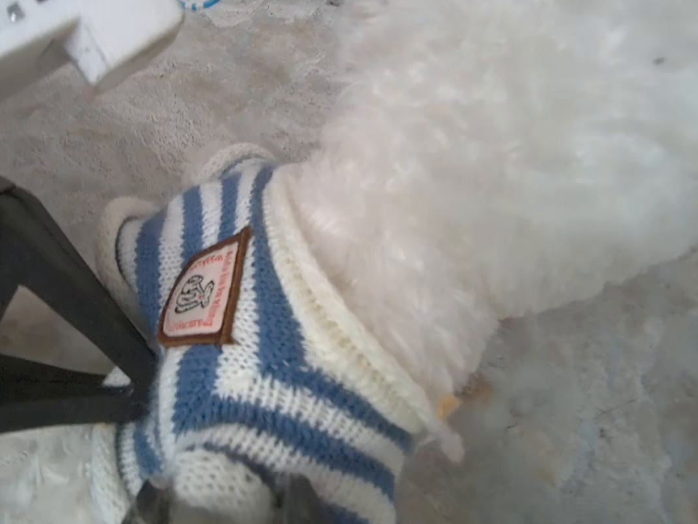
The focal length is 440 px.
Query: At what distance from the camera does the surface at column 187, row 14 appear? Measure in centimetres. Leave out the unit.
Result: 30.2
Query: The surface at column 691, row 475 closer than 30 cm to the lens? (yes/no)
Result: yes
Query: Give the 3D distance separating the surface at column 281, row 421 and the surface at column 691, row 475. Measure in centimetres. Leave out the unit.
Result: 17.6
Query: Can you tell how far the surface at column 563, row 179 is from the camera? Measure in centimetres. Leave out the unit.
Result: 13.8
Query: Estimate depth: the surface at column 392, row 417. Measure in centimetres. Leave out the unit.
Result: 11.5
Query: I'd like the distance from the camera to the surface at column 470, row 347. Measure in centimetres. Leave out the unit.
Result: 13.8
